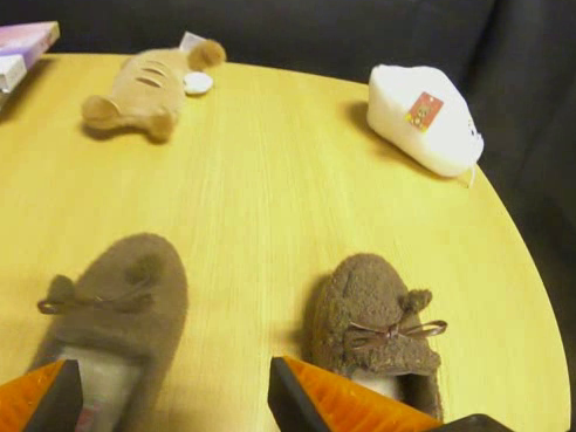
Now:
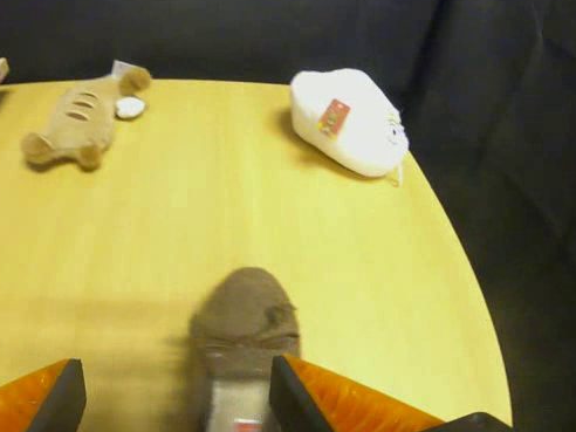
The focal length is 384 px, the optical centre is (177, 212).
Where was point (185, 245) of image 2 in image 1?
[272, 230]
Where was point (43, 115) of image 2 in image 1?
[102, 82]
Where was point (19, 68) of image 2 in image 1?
[68, 38]
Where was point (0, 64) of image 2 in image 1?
[52, 28]
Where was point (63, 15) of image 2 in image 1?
out of view
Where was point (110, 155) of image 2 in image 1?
[179, 129]
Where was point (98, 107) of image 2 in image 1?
[170, 76]
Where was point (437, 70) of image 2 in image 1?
[487, 80]
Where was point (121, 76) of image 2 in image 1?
[190, 49]
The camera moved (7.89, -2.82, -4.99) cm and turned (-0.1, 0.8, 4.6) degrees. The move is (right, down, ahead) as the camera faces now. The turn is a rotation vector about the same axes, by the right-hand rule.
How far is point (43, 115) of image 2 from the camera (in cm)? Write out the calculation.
Same point in image 1: (102, 82)
Lens distortion: too large to triangulate
Depth ≈ 62.2 cm
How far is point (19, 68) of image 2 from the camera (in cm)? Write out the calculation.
Same point in image 1: (68, 38)
Lens distortion: too large to triangulate
Depth ≈ 75.0 cm
